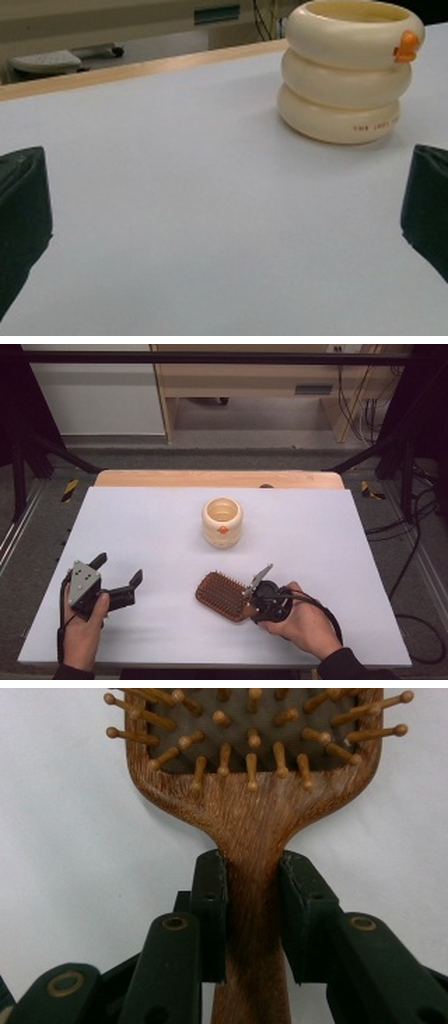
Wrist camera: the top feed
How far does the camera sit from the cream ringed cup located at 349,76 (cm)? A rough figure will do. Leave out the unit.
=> 28
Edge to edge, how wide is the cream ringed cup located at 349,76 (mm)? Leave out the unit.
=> 95
